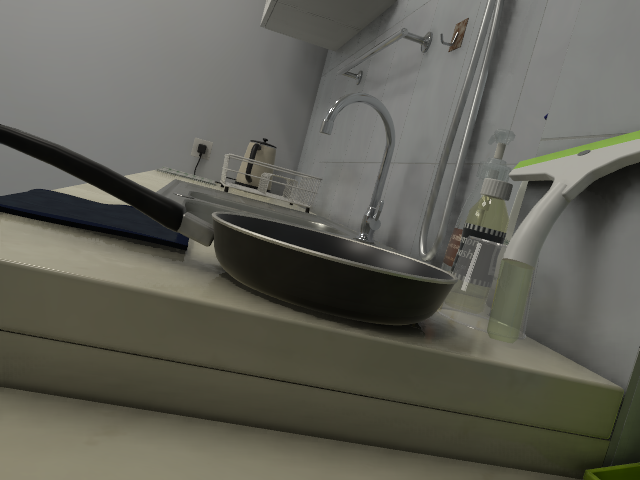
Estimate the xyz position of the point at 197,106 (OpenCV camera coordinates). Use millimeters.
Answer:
(-541, -590, 2488)

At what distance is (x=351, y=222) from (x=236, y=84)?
1243 mm

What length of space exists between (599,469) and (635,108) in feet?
0.930

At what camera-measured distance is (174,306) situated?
0.330 metres

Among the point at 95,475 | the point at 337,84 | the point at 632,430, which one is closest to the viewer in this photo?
the point at 95,475

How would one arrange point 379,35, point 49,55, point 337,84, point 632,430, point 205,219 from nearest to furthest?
1. point 632,430
2. point 205,219
3. point 379,35
4. point 337,84
5. point 49,55

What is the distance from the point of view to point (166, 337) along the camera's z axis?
0.331 meters

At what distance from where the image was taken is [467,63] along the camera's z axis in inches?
41.59

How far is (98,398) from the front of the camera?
0.328 meters

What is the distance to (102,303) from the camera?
321 mm

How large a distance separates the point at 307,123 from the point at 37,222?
222.4 centimetres

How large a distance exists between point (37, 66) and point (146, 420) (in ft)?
7.965

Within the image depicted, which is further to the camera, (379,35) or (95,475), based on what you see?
(379,35)

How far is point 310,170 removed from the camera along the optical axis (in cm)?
229.9

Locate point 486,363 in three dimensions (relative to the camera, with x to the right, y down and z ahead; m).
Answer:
(0.112, 0.083, 0.377)

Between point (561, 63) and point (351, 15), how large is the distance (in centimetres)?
123.6

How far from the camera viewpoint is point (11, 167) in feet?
7.773

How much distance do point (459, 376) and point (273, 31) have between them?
2.386m

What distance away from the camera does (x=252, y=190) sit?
200.5cm

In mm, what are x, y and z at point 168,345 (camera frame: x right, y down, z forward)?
(-89, 62, 332)

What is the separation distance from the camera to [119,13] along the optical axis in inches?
93.42

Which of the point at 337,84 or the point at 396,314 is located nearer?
the point at 396,314

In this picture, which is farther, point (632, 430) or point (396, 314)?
point (632, 430)
